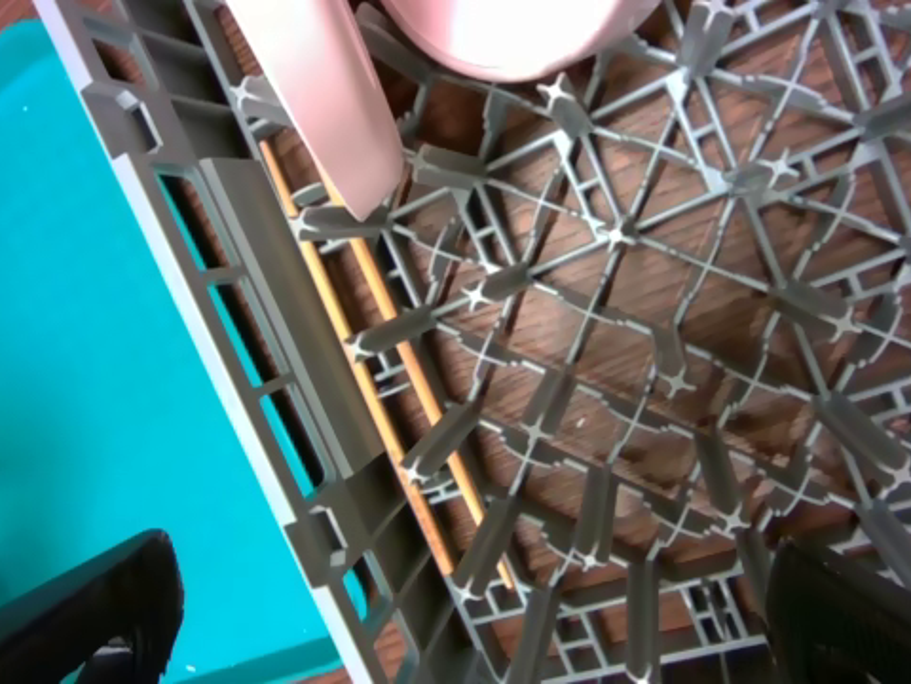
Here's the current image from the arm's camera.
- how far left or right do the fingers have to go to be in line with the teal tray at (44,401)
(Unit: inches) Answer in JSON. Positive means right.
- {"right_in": -11.1}
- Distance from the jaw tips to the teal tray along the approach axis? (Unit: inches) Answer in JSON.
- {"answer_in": 10.8}
